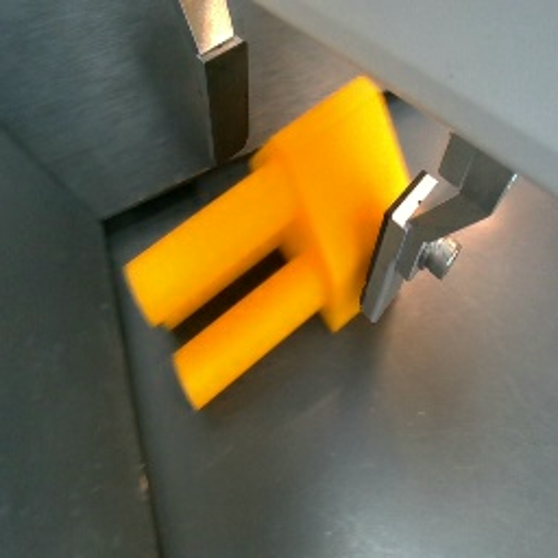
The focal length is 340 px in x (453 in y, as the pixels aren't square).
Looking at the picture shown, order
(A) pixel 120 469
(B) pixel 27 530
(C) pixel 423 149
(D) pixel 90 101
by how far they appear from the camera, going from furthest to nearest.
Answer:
(C) pixel 423 149
(D) pixel 90 101
(A) pixel 120 469
(B) pixel 27 530

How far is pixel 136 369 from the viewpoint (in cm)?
14.5

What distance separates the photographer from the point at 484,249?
166mm

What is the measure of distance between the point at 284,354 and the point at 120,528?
7.4 centimetres

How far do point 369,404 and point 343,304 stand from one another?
0.031 metres

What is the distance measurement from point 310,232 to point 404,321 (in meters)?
0.058

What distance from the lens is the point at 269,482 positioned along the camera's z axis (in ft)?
0.400

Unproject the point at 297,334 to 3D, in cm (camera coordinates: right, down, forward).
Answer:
(1.1, 1.7, 15.0)

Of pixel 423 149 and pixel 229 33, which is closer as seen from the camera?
pixel 229 33

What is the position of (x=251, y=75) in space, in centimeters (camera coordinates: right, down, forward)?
(-1.2, -8.6, 19.0)

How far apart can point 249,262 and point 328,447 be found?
2.36 inches

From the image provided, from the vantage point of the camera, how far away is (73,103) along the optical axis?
16.7 cm

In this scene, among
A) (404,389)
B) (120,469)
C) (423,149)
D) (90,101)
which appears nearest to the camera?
(120,469)

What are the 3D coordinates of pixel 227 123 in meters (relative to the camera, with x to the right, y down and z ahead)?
(-0.019, -0.052, 0.149)

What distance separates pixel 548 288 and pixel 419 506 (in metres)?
0.101

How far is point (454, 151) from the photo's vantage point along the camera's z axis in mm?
88

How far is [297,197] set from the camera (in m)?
0.122

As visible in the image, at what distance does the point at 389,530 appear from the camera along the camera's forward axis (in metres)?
0.113

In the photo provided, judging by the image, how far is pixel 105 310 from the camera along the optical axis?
0.145m

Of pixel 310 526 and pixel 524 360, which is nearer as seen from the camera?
pixel 310 526

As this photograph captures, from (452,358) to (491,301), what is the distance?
0.031 metres

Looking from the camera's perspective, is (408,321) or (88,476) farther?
(408,321)

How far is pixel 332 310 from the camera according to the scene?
0.455 feet
